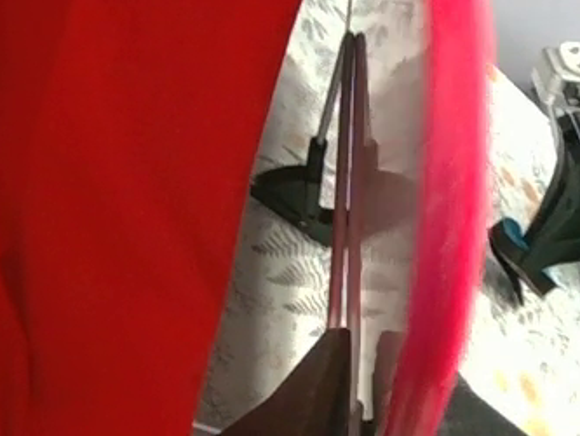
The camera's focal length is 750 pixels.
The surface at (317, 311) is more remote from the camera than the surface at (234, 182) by 202 millimetres.
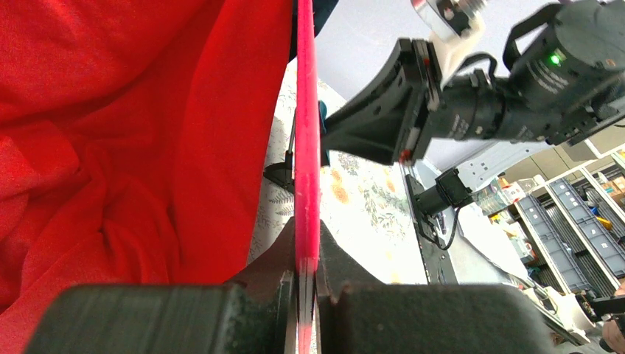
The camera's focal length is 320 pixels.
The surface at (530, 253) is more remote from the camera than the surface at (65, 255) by 3545 millimetres.
